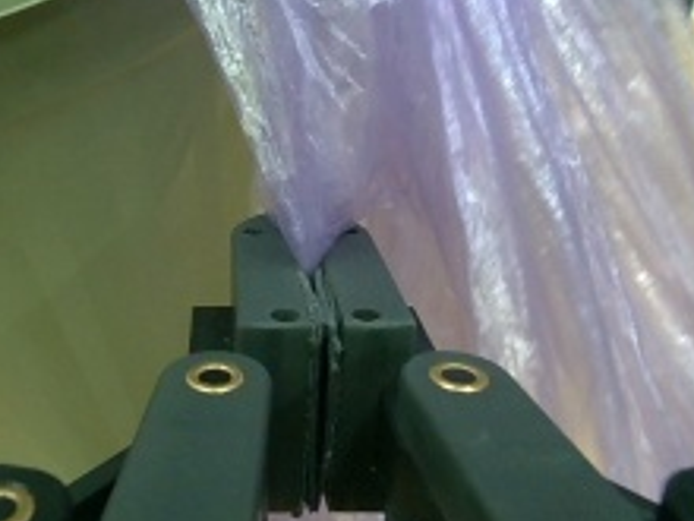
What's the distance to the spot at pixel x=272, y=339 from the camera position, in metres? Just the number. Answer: 0.081
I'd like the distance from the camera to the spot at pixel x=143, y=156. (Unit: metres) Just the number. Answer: 0.123
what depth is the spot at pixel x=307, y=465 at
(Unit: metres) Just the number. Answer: 0.088
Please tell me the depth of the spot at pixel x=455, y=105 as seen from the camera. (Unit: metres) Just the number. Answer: 0.113
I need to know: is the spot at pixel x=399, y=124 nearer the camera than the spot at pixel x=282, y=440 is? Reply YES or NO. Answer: NO
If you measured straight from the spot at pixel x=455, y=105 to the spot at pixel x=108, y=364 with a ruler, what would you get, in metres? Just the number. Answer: 0.106
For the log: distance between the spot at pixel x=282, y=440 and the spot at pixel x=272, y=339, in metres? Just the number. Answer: 0.013
